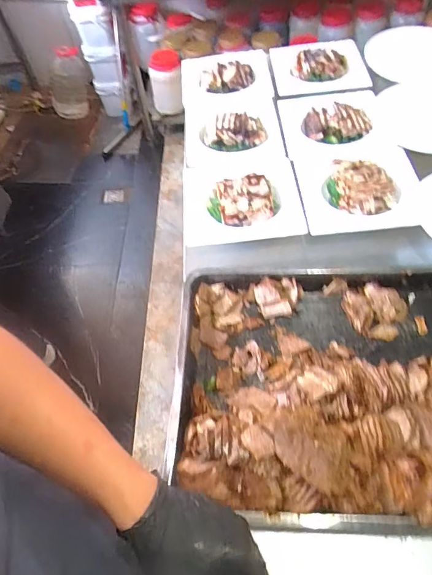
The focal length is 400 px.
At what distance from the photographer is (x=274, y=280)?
0.705 meters

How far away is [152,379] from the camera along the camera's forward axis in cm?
148.5

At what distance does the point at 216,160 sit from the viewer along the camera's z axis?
0.938 m

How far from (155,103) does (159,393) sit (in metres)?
2.002

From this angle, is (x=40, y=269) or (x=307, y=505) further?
(x=40, y=269)

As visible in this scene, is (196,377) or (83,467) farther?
(196,377)

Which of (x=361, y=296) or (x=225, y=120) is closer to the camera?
(x=361, y=296)

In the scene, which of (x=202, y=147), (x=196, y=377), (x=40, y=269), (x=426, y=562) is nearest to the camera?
(x=426, y=562)

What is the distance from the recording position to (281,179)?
90.2cm

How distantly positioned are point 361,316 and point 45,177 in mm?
2386

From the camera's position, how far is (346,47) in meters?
1.269

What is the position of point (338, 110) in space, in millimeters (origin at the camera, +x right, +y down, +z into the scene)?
(308, -446, 1005)

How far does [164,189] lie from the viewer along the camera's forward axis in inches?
90.15

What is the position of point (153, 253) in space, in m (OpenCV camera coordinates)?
(-0.307, -0.166, 1.948)

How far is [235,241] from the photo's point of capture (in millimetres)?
779

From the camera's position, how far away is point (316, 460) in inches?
19.24

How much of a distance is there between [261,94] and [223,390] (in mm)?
858

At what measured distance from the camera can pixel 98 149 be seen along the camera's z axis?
2.572m

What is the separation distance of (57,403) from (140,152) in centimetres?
244.1

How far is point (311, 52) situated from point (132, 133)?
174.5 cm

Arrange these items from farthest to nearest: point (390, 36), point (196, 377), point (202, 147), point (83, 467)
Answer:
point (390, 36) → point (202, 147) → point (196, 377) → point (83, 467)

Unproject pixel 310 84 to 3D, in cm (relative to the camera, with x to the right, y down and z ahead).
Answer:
(26.9, -57.8, 113.4)

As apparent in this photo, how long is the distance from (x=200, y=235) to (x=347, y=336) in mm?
335
